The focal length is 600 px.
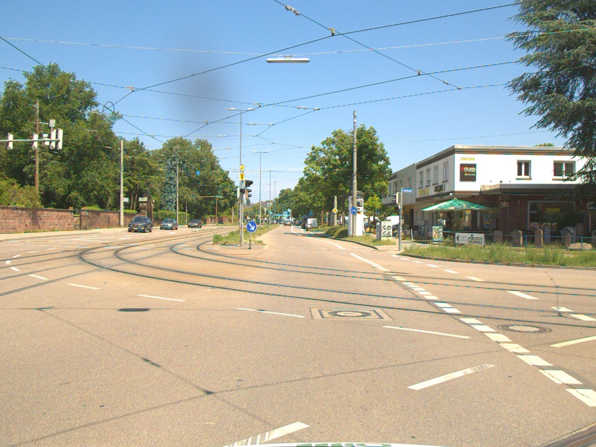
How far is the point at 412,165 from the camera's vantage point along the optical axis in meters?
60.4

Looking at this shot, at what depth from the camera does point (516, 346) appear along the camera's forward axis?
23.7 ft

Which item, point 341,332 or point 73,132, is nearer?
point 341,332

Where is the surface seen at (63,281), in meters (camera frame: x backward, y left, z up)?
(-14.18, 5.48, -1.28)

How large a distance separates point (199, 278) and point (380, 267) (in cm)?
718

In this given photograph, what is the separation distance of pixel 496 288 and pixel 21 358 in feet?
35.5

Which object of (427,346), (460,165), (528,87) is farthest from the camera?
(460,165)

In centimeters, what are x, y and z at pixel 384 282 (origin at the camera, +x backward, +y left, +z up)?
(-1486, -216, -139)

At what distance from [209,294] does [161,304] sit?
1.83 m

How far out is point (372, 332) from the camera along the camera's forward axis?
308 inches

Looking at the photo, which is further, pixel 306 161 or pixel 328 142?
pixel 306 161

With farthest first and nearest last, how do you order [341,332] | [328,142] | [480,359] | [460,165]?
[328,142]
[460,165]
[341,332]
[480,359]

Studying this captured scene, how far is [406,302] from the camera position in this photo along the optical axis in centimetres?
1128

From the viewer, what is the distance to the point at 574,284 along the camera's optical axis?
15.3 metres

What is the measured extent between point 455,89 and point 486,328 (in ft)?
42.0

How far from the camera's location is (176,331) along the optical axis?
25.4ft

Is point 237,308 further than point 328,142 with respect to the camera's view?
No

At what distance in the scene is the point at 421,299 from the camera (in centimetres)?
1186

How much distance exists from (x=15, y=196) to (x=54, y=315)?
46739 millimetres

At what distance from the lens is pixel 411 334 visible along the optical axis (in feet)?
25.5

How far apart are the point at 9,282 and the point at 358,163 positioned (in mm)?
48080

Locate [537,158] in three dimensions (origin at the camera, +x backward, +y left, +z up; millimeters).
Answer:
(-44803, -18034, 4662)

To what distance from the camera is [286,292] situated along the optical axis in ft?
41.1
